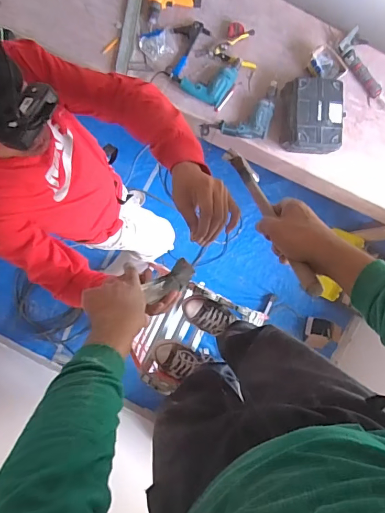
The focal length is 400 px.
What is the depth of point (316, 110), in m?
1.504
